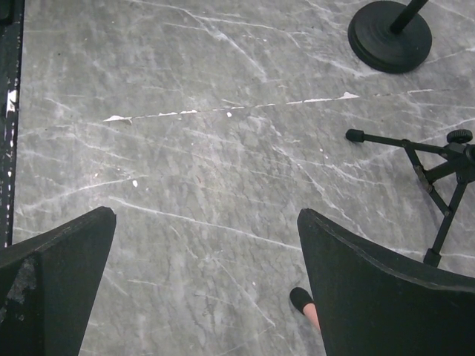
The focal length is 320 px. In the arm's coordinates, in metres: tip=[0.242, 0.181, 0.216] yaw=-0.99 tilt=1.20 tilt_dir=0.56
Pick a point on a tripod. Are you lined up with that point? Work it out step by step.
Tripod: at (466, 156)
Going straight down, the gripper lands at: (198, 257)
Offset right in the picture ≈ 0.256 m
Offset up in the picture ≈ 0.090 m
Picture right, in the arm's axes = (cos(yaw), sin(yaw)) = (cos(-0.99), sin(-0.99)) = (0.549, -0.836)
Picture up, in the arm's axes = (-sin(yaw), cos(yaw)) = (0.836, 0.549)
Move = offset right × picture right + offset up × picture up = 0.256 × (0.549, -0.836) + 0.090 × (0.836, 0.549) = (0.216, -0.165) m
Target = tip + move = (0.242, 0.181) + (0.216, -0.165) = (0.458, 0.016) m
Distance to move = √(0.216² + (-0.165)²) = 0.272 m
Lined up (within 0.02 m)? 0.272 ≥ 0.02, so no
